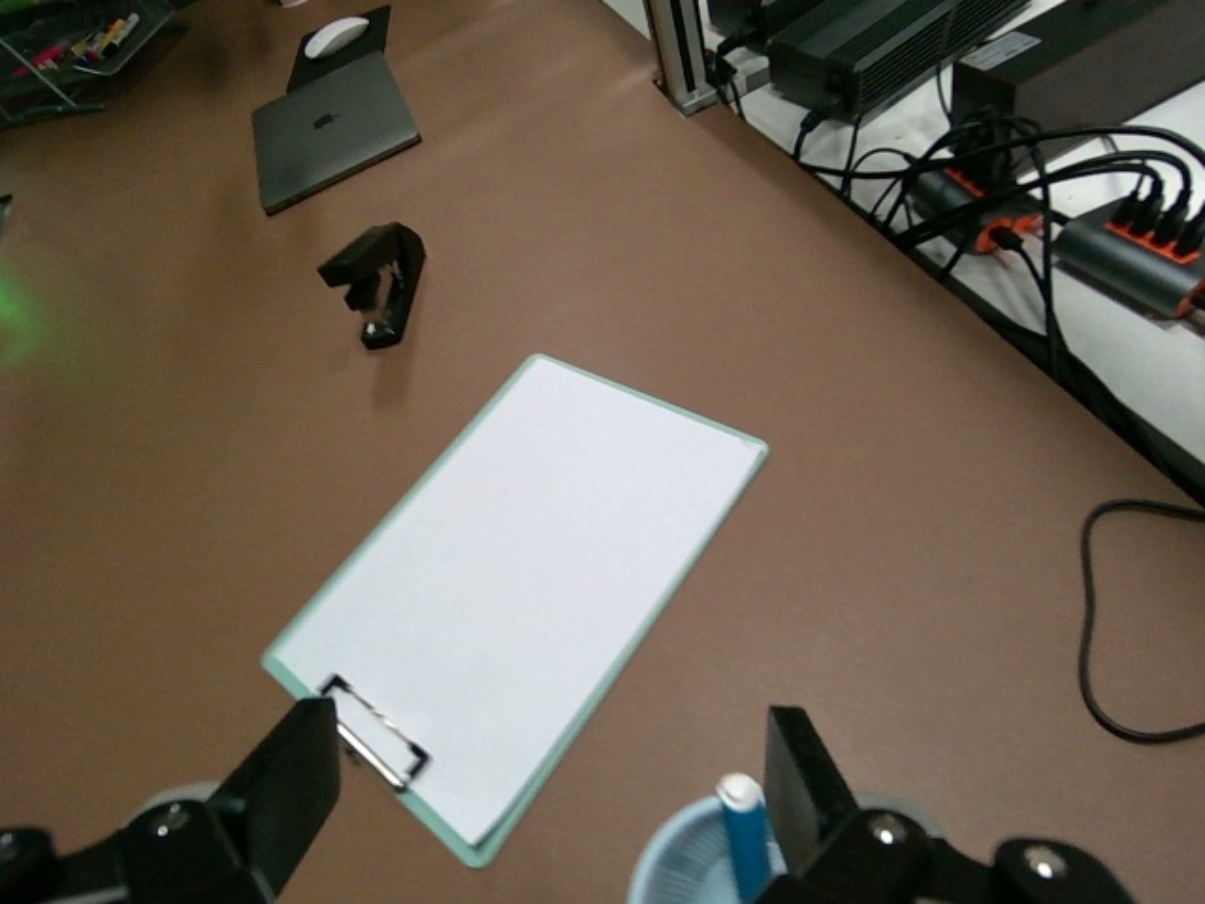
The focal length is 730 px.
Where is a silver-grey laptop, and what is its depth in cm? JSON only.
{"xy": [345, 121], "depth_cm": 95.9}
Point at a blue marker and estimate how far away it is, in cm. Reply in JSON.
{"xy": [742, 801], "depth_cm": 26.1}
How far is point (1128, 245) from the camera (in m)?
0.478
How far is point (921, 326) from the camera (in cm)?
51.5
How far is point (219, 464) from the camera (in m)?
0.634
